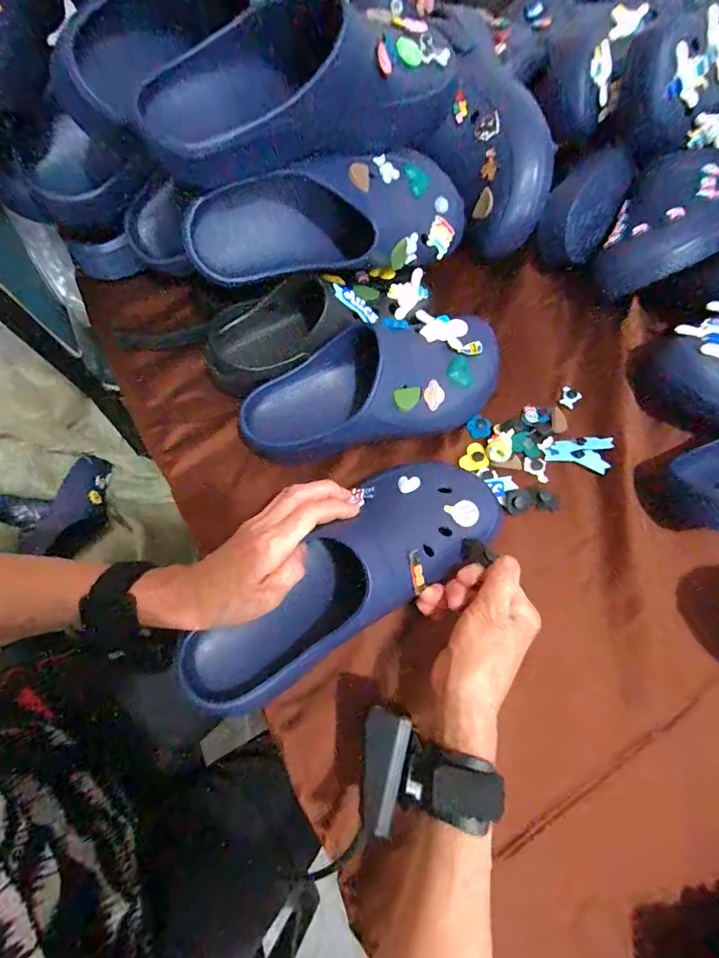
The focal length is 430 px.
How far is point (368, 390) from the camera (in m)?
0.390
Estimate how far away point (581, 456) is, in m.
0.440
